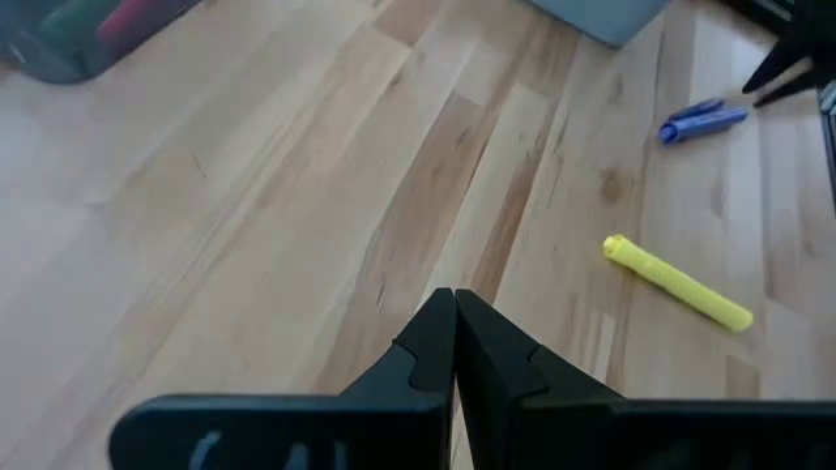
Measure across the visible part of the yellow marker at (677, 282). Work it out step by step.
Actual size ≈ 12.4 cm
Edge pixels: (605, 240), (748, 324)
Size in pixels = √((748 - 605)² + (324 - 240)²) = 166 px
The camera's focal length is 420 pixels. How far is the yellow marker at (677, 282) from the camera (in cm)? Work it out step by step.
Depth = focal length × actual size / size in pixels = 420 × 12.4 / 166 = 31.4 cm
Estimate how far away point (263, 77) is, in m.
0.289
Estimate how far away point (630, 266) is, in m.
0.307
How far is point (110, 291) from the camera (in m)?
0.210
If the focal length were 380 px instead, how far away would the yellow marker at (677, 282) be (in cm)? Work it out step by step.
Depth = focal length × actual size / size in pixels = 380 × 12.4 / 166 = 28.4 cm
